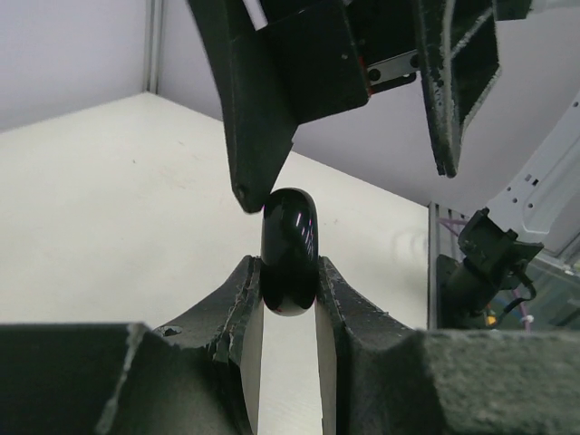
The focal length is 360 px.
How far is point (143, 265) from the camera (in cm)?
41.9
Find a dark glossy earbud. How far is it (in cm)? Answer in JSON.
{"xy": [288, 272], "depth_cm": 11.8}
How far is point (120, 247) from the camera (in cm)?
43.1
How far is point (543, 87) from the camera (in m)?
0.629
